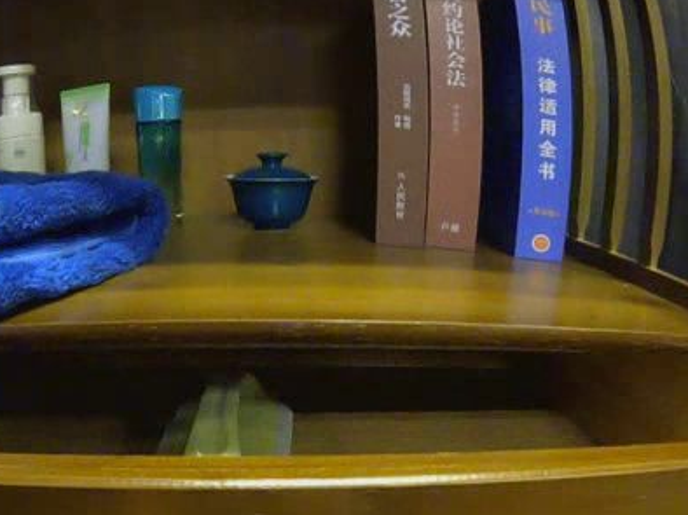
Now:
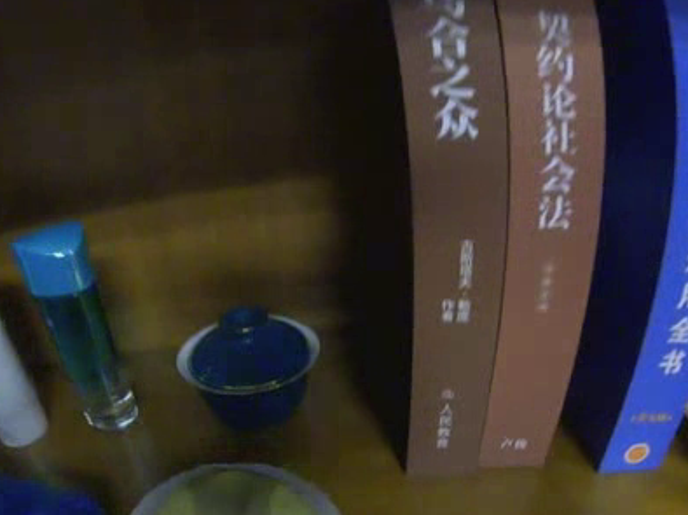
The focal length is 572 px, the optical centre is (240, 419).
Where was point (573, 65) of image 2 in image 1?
[462, 10]
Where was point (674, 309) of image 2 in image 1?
[539, 135]
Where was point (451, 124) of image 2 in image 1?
[397, 30]
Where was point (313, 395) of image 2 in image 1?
[312, 221]
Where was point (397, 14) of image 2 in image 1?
out of view
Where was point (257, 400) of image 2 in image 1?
[274, 192]
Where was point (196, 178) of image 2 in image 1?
[248, 99]
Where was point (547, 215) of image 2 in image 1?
[451, 79]
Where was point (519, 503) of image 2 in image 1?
[462, 266]
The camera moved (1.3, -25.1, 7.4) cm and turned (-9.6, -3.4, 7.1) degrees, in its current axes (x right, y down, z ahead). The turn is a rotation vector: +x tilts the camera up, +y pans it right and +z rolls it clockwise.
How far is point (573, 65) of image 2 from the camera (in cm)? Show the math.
In image 1: (462, 10)
Lens distortion: too large to triangulate
Depth ≈ 13.2 cm
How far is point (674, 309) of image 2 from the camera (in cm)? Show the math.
In image 1: (539, 135)
Lens distortion: too large to triangulate
Depth ≈ 18.1 cm
